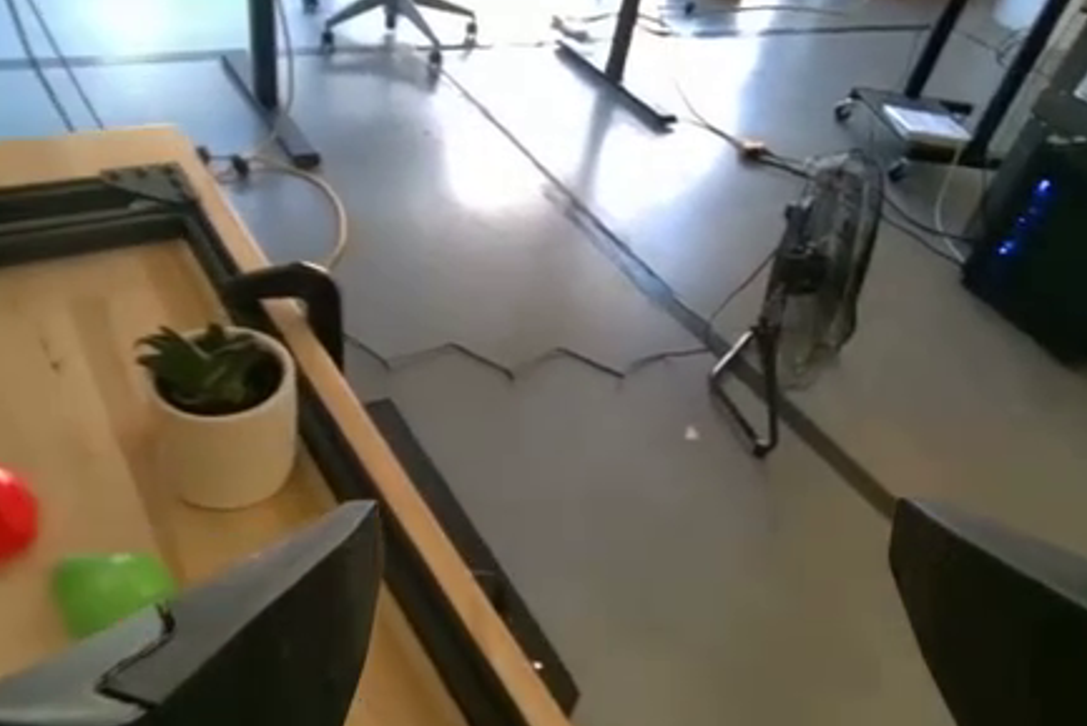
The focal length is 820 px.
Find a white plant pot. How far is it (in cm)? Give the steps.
Position in the image: (227, 453)
Opposite edges: (156, 432), (294, 407)
Apparent size = sqrt((294 - 156)^2 + (432 - 407)^2) = 140 px
Real size ≈ 7.2 cm
Depth = focal length * real size / apparent size = 820 * 7.2 / 140 = 42.2 cm
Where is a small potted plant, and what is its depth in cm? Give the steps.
Position in the image: (222, 375)
Opposite edges: (217, 325), (217, 508)
Apparent size = 508 - 325 = 183 px
Real size ≈ 10.2 cm
Depth = focal length * real size / apparent size = 820 * 10.2 / 183 = 45.7 cm
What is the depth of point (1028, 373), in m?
2.354
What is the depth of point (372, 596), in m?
0.101
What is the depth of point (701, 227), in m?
2.598
